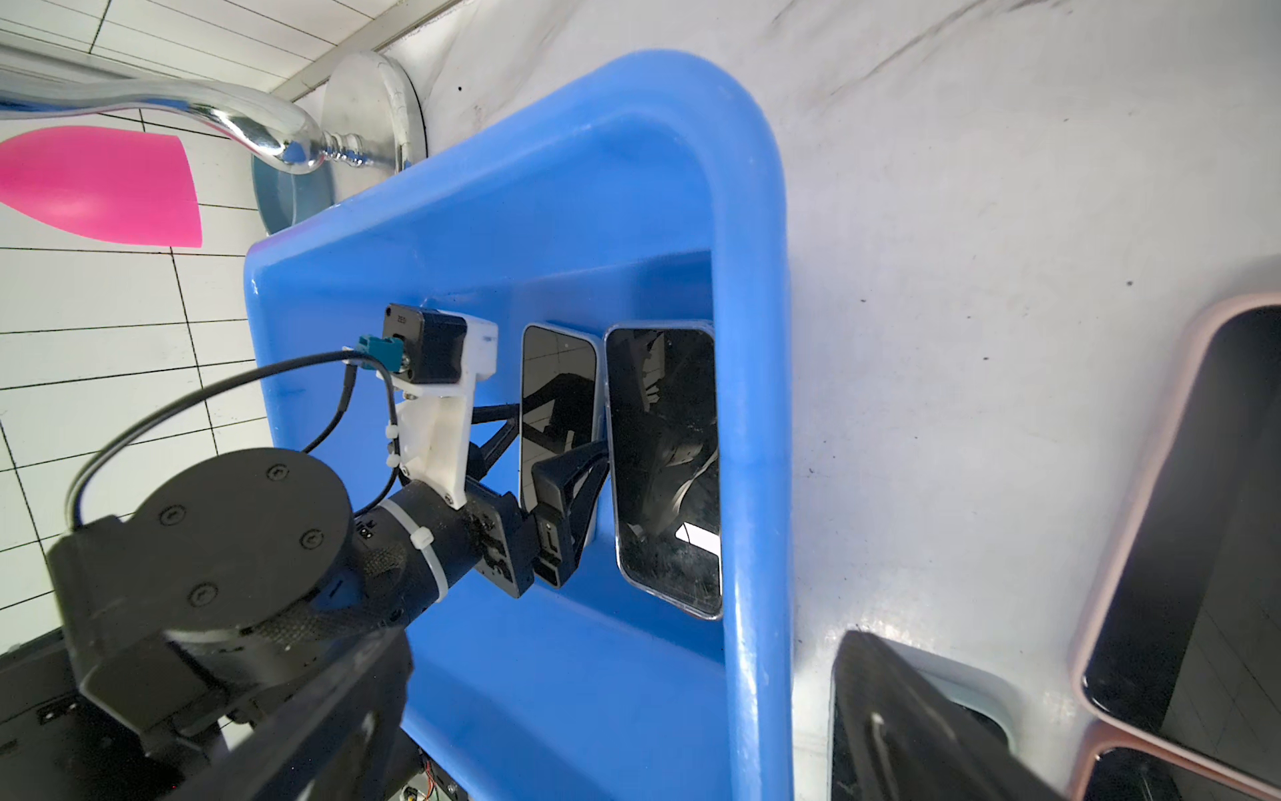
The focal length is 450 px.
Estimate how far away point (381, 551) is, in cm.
20.3
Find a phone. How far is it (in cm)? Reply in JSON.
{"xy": [660, 357], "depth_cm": 23.1}
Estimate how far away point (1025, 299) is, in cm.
17.2
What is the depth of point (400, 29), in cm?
37.4
